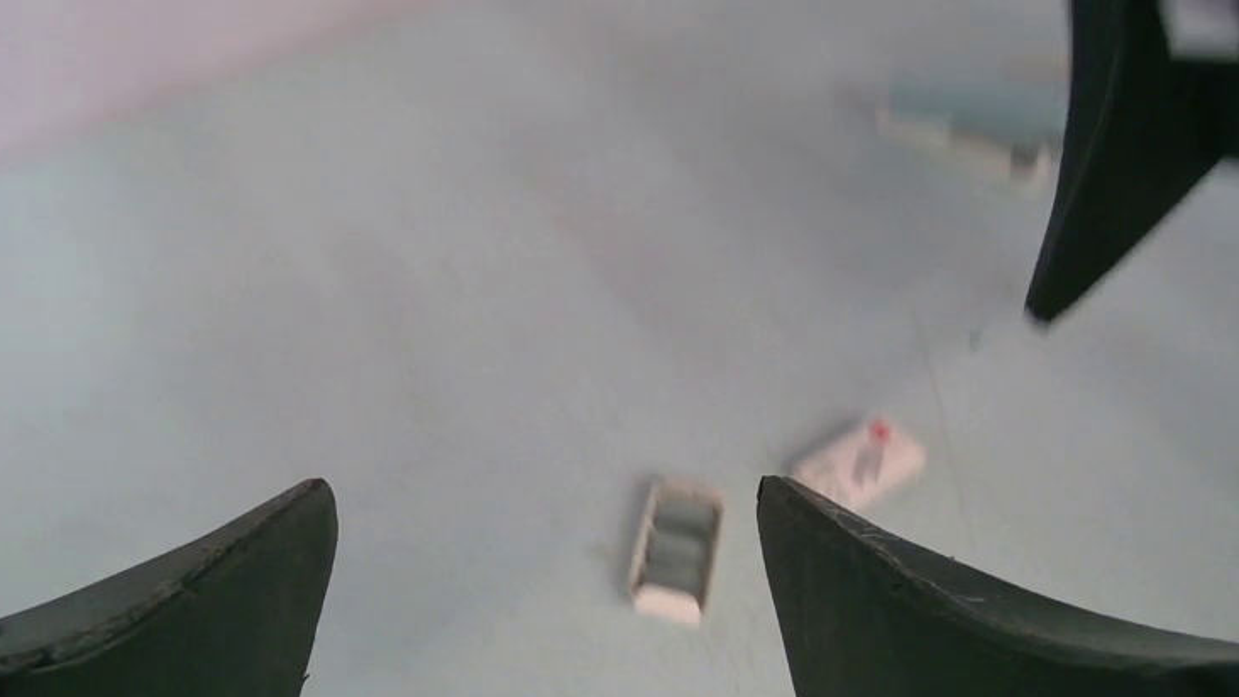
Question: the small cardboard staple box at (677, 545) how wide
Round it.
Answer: 4 cm

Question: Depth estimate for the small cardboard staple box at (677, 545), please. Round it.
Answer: 34 cm

